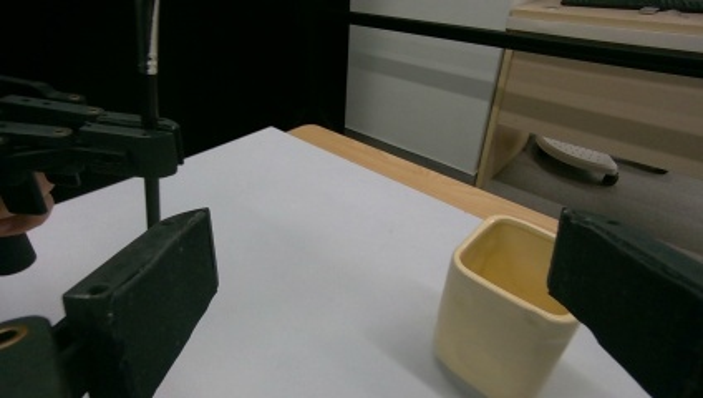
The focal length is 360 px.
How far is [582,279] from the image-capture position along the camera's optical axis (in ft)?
0.260

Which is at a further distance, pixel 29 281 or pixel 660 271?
pixel 29 281

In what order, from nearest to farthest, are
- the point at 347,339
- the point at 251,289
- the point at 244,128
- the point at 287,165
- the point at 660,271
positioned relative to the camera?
1. the point at 660,271
2. the point at 347,339
3. the point at 251,289
4. the point at 287,165
5. the point at 244,128

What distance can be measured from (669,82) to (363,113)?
1210 mm

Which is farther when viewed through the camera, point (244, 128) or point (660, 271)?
point (244, 128)

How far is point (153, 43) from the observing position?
0.505ft

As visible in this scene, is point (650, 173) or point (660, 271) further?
point (650, 173)

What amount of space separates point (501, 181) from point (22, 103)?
1755 mm

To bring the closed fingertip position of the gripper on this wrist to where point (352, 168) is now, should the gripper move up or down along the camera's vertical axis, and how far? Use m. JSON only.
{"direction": "up", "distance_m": 0.053}

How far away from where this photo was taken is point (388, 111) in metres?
1.779

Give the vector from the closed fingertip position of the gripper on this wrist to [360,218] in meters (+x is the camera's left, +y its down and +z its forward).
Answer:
(-0.004, 0.018, 0.342)

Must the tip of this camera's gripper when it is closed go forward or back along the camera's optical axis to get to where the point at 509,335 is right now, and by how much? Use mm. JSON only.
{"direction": "forward", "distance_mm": 108}

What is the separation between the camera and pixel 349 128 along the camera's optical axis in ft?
6.608

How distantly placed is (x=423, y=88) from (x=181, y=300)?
164.9 cm

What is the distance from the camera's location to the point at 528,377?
0.747ft

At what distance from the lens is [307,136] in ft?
2.293

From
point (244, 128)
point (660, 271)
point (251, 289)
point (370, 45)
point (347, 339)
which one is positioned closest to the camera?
point (660, 271)

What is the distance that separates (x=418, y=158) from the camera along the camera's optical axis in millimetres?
1761

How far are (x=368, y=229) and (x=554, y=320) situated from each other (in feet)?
0.839

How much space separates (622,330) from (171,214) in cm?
48.8

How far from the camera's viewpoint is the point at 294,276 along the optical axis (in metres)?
0.371

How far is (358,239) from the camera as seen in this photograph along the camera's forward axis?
420mm

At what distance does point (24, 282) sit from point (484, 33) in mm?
1138

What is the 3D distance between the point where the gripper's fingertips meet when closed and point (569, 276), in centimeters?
5.2

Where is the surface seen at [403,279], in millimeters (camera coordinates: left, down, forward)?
(-54, 83, 368)

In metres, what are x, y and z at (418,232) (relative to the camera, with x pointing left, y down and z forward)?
(-0.081, 0.041, 0.430)

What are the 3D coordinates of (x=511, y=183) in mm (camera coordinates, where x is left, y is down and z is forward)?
(-755, -72, 1690)
